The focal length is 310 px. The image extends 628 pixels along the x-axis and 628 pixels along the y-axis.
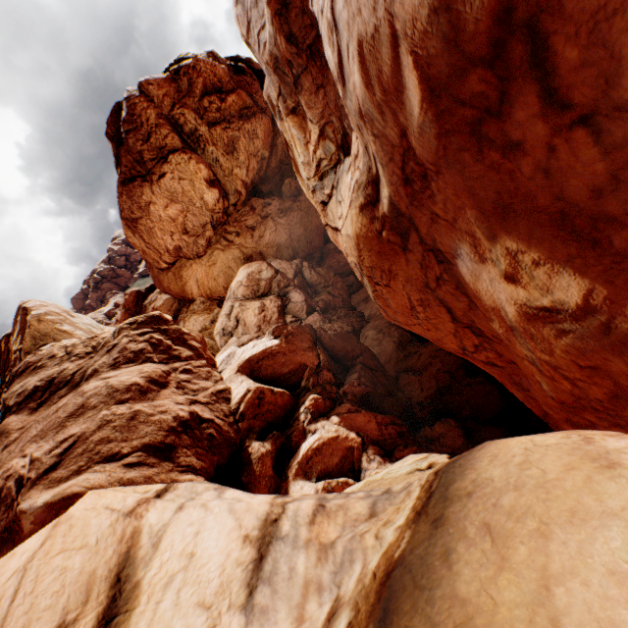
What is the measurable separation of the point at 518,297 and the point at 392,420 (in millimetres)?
13219

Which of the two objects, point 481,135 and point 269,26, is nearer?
point 481,135

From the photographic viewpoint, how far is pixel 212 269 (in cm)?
3756

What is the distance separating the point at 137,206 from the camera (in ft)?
108

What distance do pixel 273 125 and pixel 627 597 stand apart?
37.9 m

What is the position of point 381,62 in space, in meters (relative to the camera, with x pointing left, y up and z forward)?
(-1.15, 4.29, 5.35)

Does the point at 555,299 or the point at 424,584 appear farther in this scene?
the point at 555,299

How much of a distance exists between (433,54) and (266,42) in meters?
10.1

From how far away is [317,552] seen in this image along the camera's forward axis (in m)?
2.74

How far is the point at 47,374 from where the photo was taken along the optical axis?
1888 centimetres

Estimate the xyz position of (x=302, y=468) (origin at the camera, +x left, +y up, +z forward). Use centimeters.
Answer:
(56, -772, 1568)

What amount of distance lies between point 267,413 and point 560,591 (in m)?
17.2

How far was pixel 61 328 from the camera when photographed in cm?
3173

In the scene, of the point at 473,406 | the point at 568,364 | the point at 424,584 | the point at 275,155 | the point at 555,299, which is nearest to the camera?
the point at 424,584

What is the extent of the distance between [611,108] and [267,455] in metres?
16.5

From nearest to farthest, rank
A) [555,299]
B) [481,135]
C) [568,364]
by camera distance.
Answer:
1. [481,135]
2. [555,299]
3. [568,364]

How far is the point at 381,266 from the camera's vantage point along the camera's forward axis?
33.8ft

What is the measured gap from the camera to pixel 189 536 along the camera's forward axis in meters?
3.30

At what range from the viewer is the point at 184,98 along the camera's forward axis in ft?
94.1

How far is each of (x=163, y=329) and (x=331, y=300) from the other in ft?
64.1

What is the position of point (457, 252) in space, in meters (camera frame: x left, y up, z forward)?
(-3.34, 1.42, 7.29)

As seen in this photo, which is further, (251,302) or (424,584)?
(251,302)

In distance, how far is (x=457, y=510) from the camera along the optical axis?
2.34 meters
